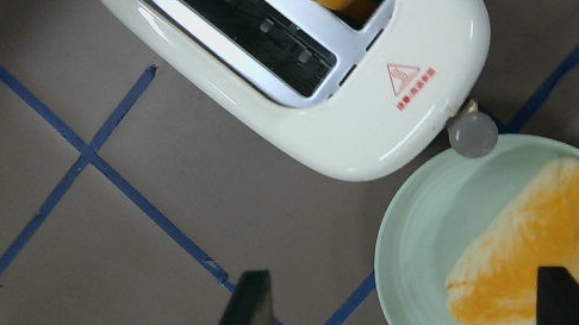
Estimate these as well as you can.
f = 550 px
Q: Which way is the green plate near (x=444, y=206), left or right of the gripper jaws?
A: right
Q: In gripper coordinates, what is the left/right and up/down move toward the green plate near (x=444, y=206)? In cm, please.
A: right 5.0; down 5.3
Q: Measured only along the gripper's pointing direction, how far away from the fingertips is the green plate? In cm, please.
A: 25.1
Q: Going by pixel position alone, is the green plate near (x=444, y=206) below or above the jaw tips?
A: above
